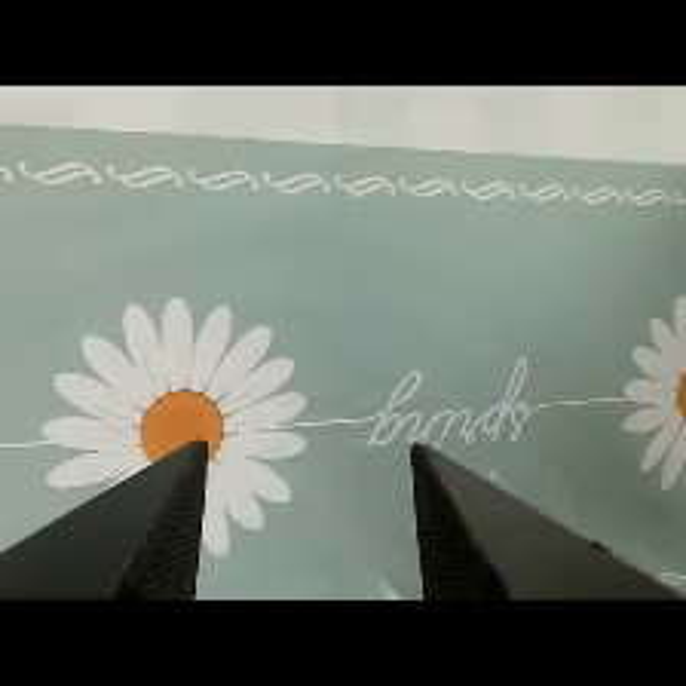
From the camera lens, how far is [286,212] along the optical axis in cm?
34.2

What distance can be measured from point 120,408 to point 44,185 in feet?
0.327

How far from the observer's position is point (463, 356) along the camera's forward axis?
0.383 meters

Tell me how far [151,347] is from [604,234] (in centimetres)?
25.4

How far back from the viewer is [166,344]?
0.329 meters

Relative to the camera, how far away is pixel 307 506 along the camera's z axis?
0.361 meters

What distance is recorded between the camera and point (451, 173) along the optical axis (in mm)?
370

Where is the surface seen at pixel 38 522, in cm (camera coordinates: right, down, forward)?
(-12.2, 7.2, 31.8)

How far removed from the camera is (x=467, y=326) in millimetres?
382

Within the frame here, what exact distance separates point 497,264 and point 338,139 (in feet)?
0.352

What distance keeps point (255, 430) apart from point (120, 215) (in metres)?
0.115

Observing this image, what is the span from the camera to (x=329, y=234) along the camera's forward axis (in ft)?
1.150

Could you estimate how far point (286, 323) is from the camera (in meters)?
0.347

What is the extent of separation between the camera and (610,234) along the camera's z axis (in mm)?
408

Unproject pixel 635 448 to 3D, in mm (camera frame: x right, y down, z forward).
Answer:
(185, 55, 430)

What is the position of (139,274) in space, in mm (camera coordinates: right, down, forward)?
(-79, -35, 321)

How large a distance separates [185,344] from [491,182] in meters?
0.177

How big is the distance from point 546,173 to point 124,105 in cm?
21.7
